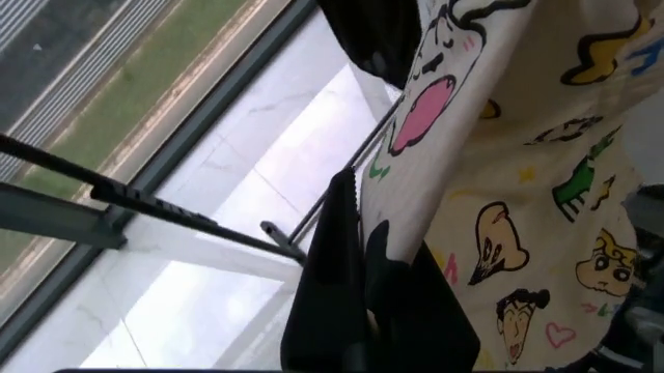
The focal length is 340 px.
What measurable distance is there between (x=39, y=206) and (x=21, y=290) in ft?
1.234

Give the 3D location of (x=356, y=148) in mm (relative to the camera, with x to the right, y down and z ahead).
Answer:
(79, -118, 1046)

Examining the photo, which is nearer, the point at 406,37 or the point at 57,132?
the point at 406,37

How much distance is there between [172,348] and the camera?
37.40 inches

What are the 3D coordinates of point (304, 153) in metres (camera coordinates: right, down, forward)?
(-0.084, -0.106, 1.084)

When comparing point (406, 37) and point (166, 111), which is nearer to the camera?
point (406, 37)

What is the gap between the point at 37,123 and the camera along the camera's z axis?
0.935 meters

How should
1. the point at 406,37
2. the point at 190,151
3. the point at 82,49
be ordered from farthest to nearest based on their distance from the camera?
the point at 190,151 → the point at 82,49 → the point at 406,37

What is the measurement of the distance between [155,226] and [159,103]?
0.417m

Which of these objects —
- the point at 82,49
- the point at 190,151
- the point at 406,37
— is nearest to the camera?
the point at 406,37

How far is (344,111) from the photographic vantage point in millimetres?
1089

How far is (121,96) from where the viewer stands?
1.058m

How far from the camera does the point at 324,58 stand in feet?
3.810

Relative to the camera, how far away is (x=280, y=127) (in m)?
1.132

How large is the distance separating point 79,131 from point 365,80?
2.960 ft

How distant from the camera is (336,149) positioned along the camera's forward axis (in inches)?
41.74

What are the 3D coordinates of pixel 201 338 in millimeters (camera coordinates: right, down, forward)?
(-361, 424, 941)

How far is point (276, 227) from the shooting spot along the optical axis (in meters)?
1.026

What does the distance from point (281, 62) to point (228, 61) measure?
0.632ft

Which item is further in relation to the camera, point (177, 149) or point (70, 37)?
point (177, 149)

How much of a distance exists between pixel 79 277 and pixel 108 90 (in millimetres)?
630

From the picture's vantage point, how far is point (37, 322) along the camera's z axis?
110.8 centimetres

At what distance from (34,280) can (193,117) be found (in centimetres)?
74.7
